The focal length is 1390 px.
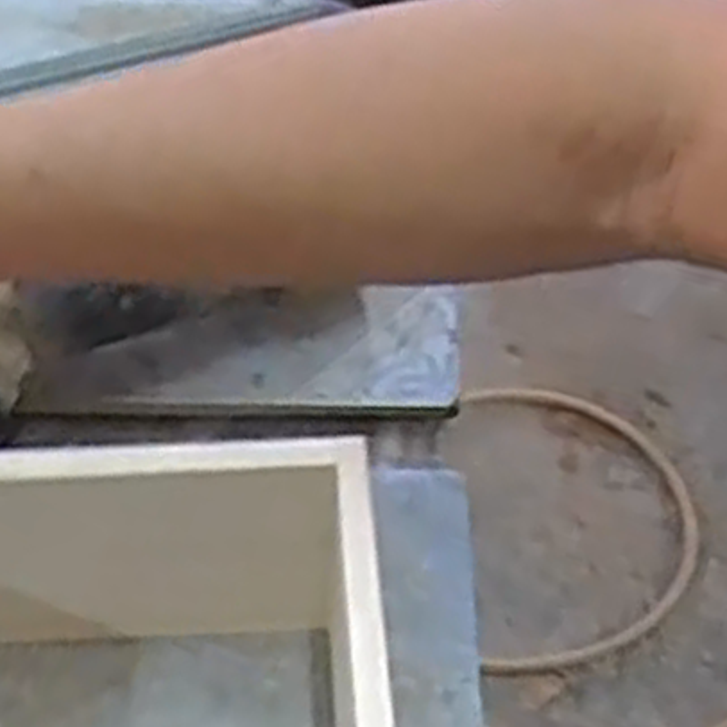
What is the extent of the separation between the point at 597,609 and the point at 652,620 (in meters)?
0.046

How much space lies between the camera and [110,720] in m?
0.399

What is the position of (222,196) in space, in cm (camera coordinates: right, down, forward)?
(-3.4, -4.1, 33.8)

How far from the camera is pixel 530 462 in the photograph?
1.264 meters

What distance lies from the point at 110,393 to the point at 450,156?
0.183 meters

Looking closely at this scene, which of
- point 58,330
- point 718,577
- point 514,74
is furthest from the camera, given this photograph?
point 718,577

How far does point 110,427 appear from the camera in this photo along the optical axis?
467mm

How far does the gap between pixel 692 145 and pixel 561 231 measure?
40 mm

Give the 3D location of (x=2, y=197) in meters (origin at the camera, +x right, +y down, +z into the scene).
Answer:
(-0.089, -0.041, 0.341)

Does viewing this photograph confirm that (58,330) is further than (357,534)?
Yes

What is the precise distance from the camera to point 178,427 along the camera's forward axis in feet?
1.541

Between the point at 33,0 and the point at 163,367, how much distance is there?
197 mm

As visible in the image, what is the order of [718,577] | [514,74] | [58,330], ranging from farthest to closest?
[718,577] → [58,330] → [514,74]

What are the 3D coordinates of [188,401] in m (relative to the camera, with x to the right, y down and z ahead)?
(-0.058, 0.013, 0.463)

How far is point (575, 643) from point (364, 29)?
89.1 cm

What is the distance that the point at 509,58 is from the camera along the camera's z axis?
1.063 ft

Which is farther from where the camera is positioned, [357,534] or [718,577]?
[718,577]

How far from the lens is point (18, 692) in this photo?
40.1 cm

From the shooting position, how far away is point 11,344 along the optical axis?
42.4 centimetres

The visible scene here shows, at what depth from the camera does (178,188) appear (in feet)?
1.109

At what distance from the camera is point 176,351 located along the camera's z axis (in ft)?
1.556

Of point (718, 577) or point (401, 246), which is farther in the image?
point (718, 577)

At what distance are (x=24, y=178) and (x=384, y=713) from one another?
0.154 meters
